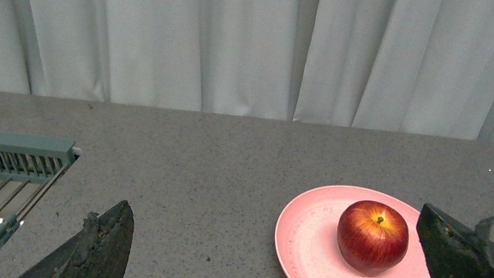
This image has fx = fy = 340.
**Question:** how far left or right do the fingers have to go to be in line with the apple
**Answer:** 13.7 cm to the right.

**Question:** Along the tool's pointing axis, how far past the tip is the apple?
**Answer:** About 20.6 cm.

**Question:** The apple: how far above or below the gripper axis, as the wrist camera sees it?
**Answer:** 20.1 cm down.

